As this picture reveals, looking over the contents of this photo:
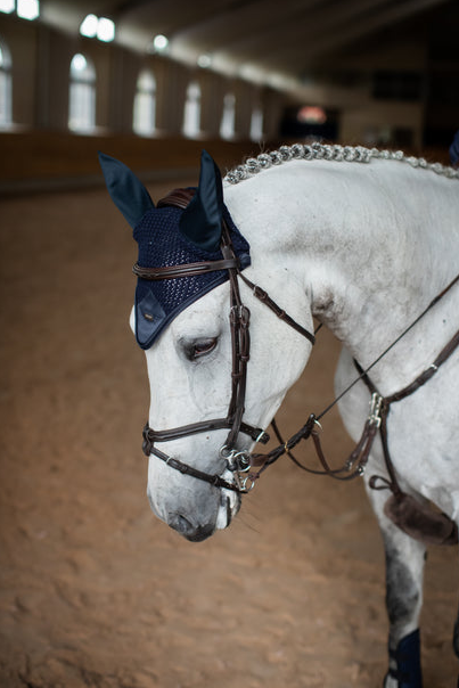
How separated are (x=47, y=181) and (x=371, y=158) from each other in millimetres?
12722

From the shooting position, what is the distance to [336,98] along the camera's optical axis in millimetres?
30445

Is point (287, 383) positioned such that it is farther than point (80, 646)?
No

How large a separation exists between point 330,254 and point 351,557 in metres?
2.52

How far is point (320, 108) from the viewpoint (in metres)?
31.4

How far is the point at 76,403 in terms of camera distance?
5.34m

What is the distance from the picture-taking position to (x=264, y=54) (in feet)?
81.6

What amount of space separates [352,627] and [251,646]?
0.51 m

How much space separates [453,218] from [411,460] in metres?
0.70

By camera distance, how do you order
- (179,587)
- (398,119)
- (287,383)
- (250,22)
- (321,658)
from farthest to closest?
(398,119), (250,22), (179,587), (321,658), (287,383)

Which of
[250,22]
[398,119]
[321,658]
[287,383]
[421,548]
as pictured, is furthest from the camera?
[398,119]

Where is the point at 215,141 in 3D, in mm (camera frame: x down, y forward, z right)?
(-6778, 20399, -458)

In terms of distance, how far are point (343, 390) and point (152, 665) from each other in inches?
64.8

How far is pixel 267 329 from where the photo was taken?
1.43 m

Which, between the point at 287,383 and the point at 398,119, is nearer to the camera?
the point at 287,383

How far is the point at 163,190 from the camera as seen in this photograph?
14.3 m

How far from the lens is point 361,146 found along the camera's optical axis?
172cm

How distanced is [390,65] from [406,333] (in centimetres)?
3206

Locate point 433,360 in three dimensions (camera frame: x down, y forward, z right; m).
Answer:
(0.05, 1.67, 0.56)

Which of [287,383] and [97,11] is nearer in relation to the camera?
[287,383]

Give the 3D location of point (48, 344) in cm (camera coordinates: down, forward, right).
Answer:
(1, 637, -189)

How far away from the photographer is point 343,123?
1215 inches

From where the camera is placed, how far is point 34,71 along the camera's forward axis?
15.3 metres
